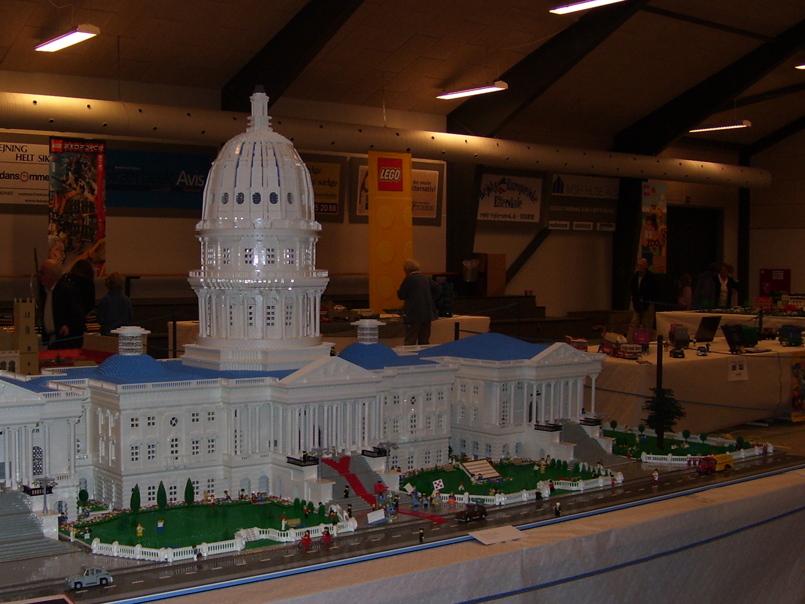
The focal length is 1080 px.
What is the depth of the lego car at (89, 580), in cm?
286.0
